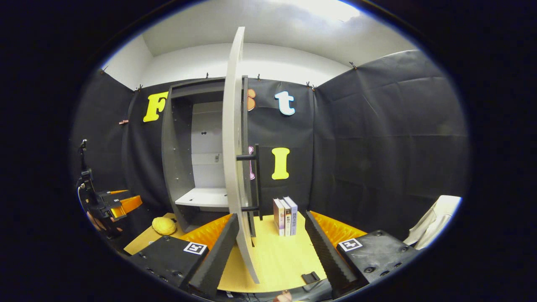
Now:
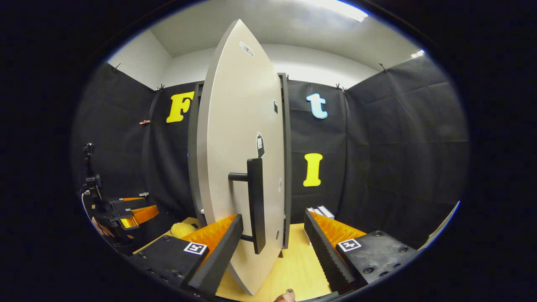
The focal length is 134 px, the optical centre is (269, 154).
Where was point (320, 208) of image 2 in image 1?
[286, 198]
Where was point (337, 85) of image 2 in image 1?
[307, 83]
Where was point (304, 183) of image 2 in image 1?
[273, 176]
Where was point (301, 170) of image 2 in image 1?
[268, 163]
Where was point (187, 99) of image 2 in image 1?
[162, 98]
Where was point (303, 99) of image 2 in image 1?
[272, 97]
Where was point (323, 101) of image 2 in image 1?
[291, 99]
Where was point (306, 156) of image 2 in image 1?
[273, 150]
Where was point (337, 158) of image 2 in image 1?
[305, 152]
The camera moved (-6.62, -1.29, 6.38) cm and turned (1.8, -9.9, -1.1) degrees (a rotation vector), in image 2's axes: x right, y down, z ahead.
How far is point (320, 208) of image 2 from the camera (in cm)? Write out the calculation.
Same point in image 1: (286, 198)
Lens distortion: too large to triangulate
Depth by eye ≈ 64.5 cm
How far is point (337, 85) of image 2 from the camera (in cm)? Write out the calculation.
Same point in image 1: (307, 83)
Lens distortion: too large to triangulate
Depth by eye ≈ 105.6 cm
